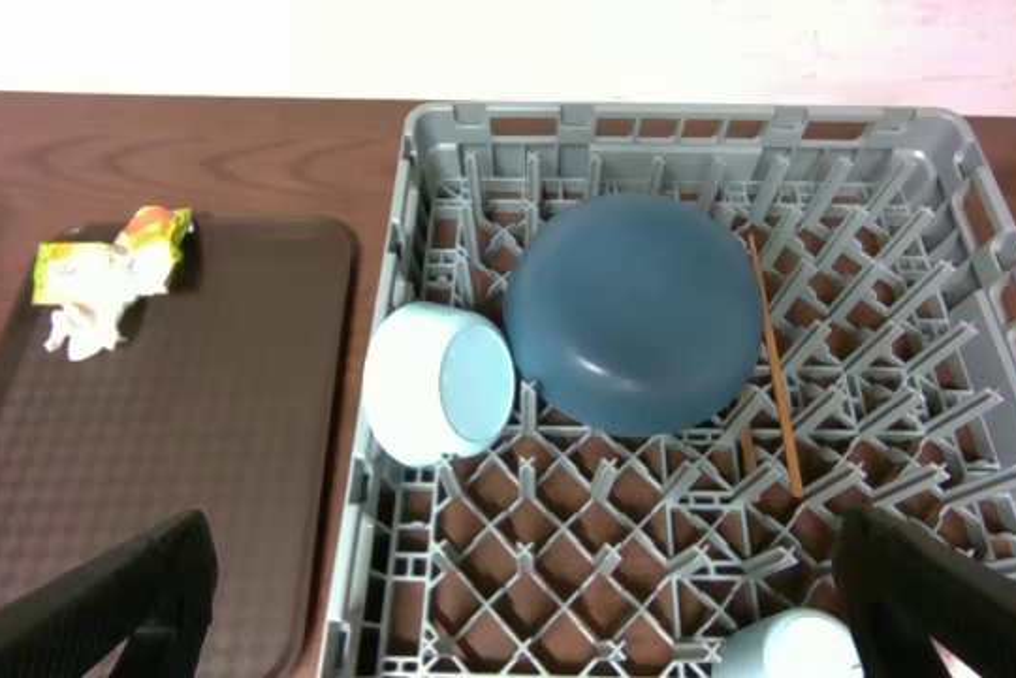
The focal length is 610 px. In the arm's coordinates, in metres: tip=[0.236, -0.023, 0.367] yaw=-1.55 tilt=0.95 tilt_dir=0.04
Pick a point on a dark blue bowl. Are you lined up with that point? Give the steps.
Dark blue bowl: pixel (633, 298)
Where the gripper would land if lowered vertically: (538, 659)
Error right in the picture ≈ 0.067 m
Error up in the picture ≈ 0.224 m
Picture right, in the arm's axes = (cos(yaw), sin(yaw)) = (cos(-1.55), sin(-1.55)) = (0.021, -1.000)
Picture up, in the arm's axes = (-sin(yaw), cos(yaw)) = (1.000, 0.021)
Move = error right × picture right + error up × picture up = 0.067 × (0.021, -1.000) + 0.224 × (1.000, 0.021) = (0.225, -0.062) m
Goal = tip + move = (0.236, -0.023) + (0.225, -0.062) = (0.461, -0.085) m
Distance to move = √(0.225² + (-0.062)²) = 0.233 m
Lined up (within 0.02 m)? 0.233 ≥ 0.02, so no
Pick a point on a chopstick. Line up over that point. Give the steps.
Chopstick: pixel (779, 392)
Where the gripper would land if lowered vertically: (538, 659)
Error right in the picture ≈ 0.191 m
Error up in the picture ≈ 0.189 m
Picture right, in the arm's axes = (cos(yaw), sin(yaw)) = (cos(-1.55), sin(-1.55)) = (0.021, -1.000)
Picture up, in the arm's axes = (-sin(yaw), cos(yaw)) = (1.000, 0.021)
Move = error right × picture right + error up × picture up = 0.191 × (0.021, -1.000) + 0.189 × (1.000, 0.021) = (0.193, -0.187) m
Goal = tip + move = (0.236, -0.023) + (0.193, -0.187) = (0.429, -0.210) m
Distance to move = √(0.193² + (-0.187)²) = 0.269 m
Already lined up (within 0.02 m)? 0.269 ≥ 0.02, so no
